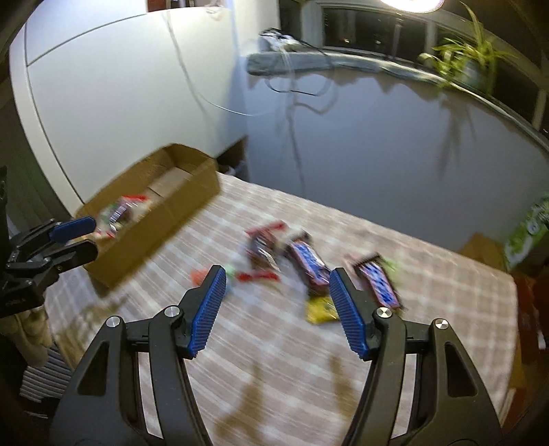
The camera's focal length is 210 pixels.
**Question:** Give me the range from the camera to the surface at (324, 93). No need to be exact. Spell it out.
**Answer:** Fifty-four centimetres

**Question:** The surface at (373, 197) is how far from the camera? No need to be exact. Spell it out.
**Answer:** Sixty-nine centimetres

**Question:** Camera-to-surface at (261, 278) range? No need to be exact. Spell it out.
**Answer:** Twenty-three centimetres

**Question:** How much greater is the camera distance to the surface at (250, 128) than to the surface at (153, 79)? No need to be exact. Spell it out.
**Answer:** Thirty-nine centimetres

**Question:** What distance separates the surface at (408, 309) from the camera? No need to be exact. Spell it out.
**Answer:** Nineteen centimetres

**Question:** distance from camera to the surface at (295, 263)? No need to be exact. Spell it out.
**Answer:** Twenty-four centimetres

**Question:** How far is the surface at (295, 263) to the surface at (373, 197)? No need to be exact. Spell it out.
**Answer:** Fifty-six centimetres

